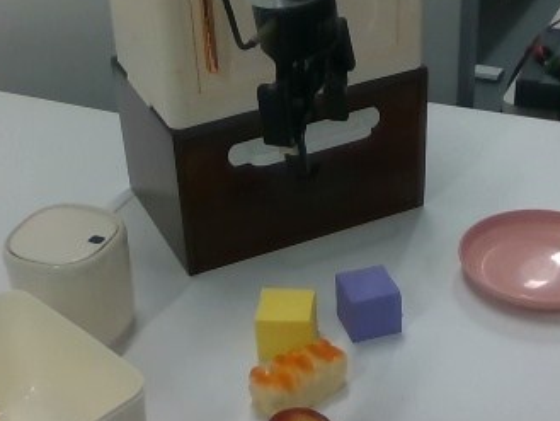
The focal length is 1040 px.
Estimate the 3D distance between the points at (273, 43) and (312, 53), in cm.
3.6
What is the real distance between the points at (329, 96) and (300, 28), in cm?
14.3
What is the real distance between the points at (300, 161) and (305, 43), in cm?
11.7
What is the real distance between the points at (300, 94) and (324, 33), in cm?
6.4
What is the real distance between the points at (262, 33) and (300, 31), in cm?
3.8
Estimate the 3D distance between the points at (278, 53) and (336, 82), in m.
0.11
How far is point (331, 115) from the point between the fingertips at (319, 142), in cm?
4.5
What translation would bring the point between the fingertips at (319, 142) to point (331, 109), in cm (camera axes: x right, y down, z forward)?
1.4, -3.4, 2.6
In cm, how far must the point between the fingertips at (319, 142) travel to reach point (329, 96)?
5.1
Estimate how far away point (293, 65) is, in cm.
92.9
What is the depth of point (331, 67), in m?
0.97
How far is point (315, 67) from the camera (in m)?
0.95
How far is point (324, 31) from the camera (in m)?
0.92
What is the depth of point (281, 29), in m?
0.91
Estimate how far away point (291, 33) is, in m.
0.91
